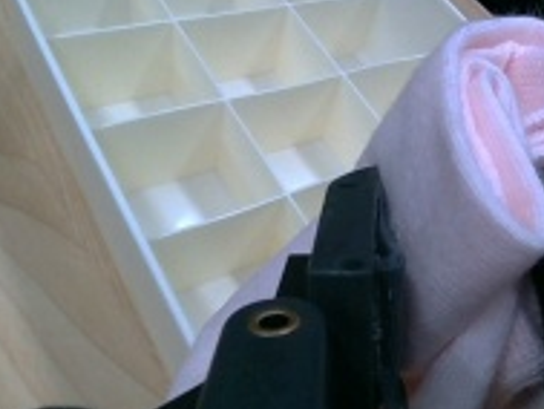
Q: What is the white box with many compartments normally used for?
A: It is used for keeping small items sorted and separate.
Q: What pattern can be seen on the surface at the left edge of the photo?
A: It has a light brown wood grain pattern.
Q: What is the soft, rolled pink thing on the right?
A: A piece of pink fabric
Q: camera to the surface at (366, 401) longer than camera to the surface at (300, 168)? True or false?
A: false
